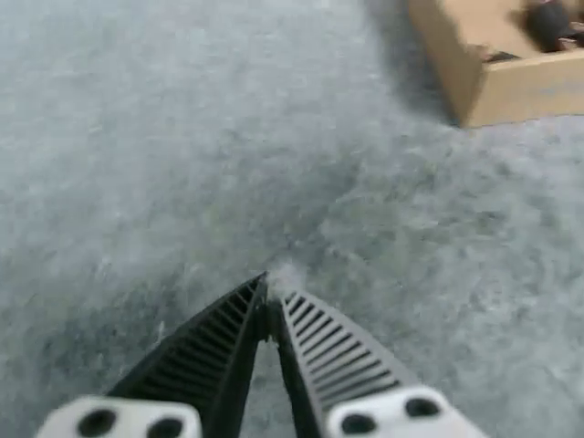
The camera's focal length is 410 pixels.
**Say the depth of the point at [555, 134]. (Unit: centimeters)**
26.2 cm

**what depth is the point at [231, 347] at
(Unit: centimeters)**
9.9 cm

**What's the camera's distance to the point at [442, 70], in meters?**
0.283 m

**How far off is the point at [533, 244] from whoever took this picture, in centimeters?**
22.9 cm

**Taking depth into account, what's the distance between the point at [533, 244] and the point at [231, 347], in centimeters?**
19.8 cm

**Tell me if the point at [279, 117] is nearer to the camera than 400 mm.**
yes

